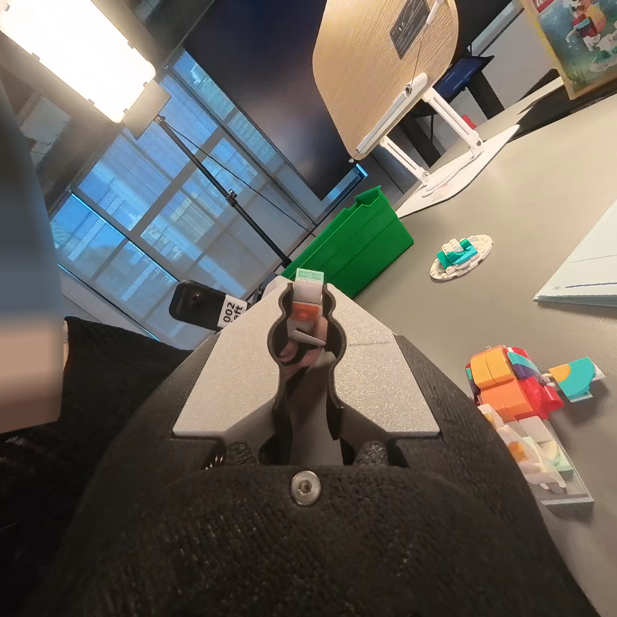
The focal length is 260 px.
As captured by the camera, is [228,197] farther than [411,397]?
Yes

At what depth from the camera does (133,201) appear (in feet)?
8.94

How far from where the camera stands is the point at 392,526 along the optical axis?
4.5 cm

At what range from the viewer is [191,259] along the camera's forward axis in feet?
9.55

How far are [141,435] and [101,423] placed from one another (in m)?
0.23

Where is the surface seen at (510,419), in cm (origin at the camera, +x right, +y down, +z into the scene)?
(9.0, 5.0, 11.6)

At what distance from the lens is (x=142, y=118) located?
32.02 inches

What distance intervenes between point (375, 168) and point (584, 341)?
10.120 feet

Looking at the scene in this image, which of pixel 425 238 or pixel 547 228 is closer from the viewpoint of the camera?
pixel 547 228

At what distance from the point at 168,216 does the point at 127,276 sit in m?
0.84

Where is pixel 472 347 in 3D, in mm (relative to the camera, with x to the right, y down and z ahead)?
(117, 28, 184)

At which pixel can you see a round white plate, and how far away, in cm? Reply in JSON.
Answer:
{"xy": [462, 255], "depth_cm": 25.8}

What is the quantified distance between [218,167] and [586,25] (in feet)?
9.63

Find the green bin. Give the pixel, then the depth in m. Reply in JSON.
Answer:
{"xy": [360, 247], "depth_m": 0.402}

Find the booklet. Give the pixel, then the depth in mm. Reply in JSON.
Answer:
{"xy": [587, 267], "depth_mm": 156}

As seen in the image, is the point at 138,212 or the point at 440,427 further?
the point at 138,212

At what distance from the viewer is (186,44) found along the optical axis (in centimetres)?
121.9

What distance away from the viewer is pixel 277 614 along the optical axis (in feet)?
0.12

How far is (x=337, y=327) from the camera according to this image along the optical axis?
100 millimetres

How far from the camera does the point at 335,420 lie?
7.5cm

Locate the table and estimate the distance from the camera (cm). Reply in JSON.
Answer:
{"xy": [500, 187], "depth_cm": 32.4}
